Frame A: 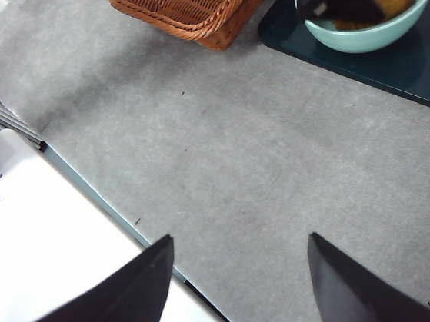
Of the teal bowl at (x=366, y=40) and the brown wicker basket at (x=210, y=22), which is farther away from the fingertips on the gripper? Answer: The brown wicker basket.
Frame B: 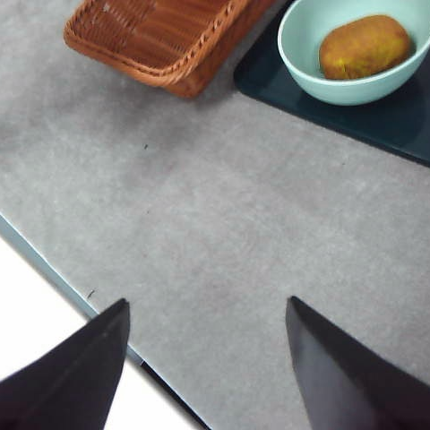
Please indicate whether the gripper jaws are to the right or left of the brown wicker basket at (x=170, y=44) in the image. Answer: Right.
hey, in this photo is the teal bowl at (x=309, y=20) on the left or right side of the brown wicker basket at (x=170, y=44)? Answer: Right.
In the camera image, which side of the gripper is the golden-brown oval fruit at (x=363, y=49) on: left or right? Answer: Right.
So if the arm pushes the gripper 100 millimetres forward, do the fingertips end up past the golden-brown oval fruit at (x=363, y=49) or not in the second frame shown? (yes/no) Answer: No.
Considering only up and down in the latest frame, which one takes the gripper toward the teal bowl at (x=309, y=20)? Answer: Up.
